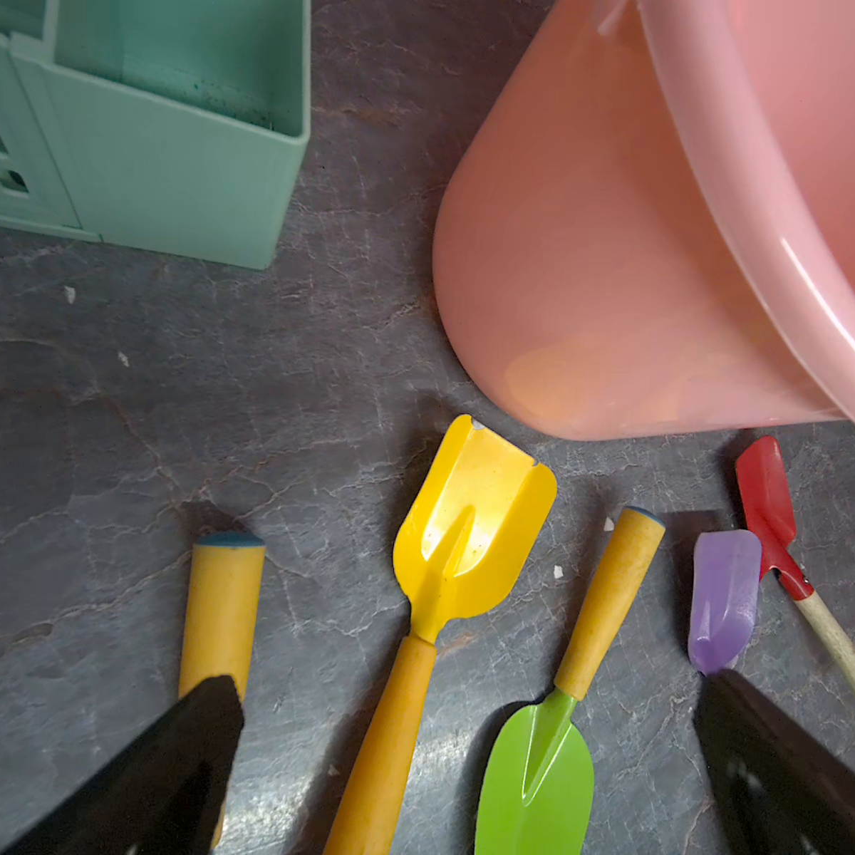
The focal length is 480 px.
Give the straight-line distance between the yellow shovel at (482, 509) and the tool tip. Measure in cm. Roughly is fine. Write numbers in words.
Fifteen centimetres
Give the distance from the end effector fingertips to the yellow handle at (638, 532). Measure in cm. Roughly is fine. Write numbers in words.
Twenty centimetres
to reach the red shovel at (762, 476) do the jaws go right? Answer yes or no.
Yes
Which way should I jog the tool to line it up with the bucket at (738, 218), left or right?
Right
